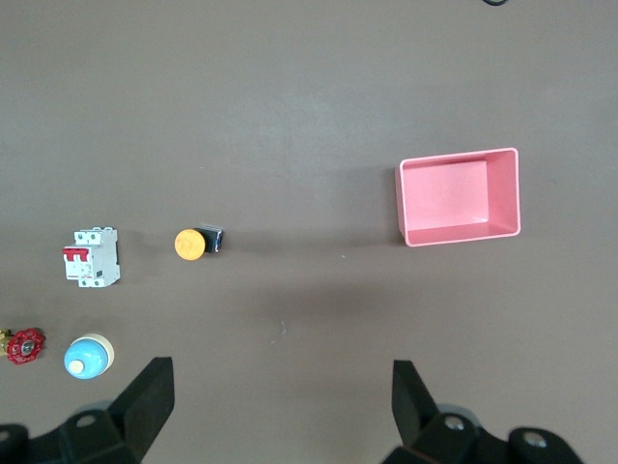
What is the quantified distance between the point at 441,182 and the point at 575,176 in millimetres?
191

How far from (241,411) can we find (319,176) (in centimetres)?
38.3

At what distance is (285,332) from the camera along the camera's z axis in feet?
1.848

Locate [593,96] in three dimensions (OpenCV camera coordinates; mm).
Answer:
(385, -188, 506)

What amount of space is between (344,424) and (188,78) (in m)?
0.563

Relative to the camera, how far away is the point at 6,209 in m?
0.540

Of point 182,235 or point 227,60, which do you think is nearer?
point 182,235

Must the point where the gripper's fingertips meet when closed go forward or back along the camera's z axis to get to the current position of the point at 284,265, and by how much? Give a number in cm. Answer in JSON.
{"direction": "forward", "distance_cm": 38.4}

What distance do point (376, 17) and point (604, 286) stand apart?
50.6cm

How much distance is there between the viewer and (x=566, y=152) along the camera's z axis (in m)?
0.518

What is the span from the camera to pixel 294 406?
0.582 metres

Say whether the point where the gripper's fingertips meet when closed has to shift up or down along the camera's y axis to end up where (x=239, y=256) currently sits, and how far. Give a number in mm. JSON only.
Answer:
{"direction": "up", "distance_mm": 26}

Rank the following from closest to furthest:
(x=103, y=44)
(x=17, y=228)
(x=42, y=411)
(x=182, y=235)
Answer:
(x=182, y=235) < (x=103, y=44) < (x=17, y=228) < (x=42, y=411)

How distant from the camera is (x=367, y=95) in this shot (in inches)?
20.09

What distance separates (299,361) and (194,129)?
373 millimetres

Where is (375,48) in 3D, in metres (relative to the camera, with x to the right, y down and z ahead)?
(0.086, -0.249, 0.501)

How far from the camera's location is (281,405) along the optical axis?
582mm

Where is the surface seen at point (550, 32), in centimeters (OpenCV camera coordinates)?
(32.0, -26.9, 49.5)

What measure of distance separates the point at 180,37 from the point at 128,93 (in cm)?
10.4

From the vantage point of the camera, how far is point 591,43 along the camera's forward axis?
1.626 ft

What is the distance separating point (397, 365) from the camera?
0.149m

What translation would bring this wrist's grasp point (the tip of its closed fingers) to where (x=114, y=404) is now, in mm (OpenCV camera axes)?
(-50, -7, -49)

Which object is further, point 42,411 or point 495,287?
point 42,411

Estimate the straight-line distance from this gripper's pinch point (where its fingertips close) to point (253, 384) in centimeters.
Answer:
45.5

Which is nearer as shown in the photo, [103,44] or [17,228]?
[103,44]

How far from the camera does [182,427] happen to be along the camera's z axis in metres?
0.590

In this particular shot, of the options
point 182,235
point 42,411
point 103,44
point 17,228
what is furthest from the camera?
point 42,411
